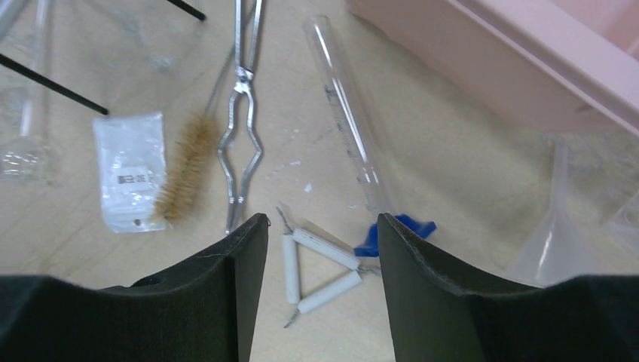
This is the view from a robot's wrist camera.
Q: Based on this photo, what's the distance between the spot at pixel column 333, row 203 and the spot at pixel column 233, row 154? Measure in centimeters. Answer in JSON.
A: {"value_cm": 8.9}
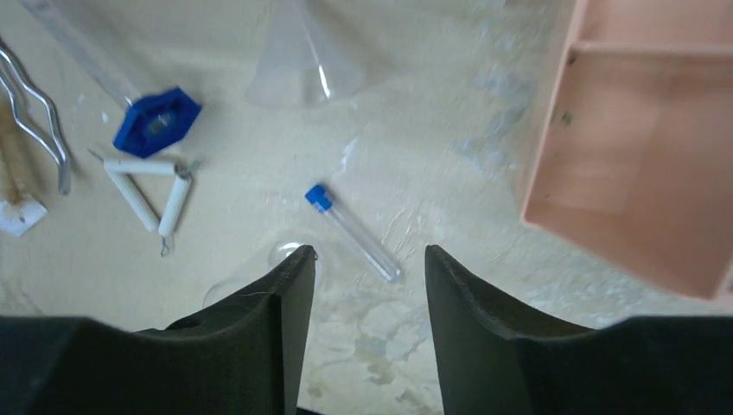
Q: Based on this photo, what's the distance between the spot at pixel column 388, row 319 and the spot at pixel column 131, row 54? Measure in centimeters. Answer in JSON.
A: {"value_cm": 25.6}
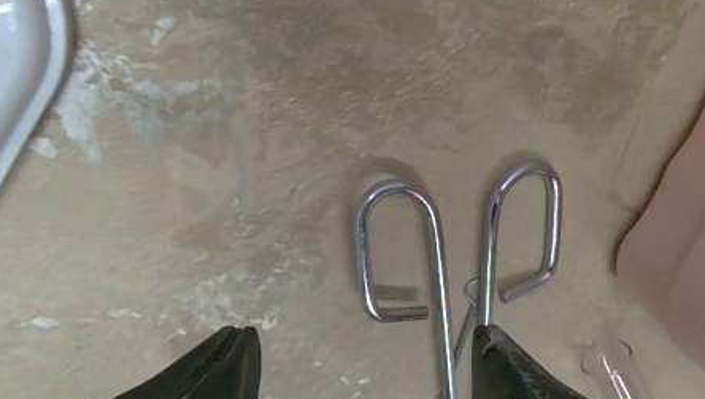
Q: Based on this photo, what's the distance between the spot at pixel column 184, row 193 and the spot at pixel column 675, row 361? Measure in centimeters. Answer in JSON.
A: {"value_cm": 20.8}
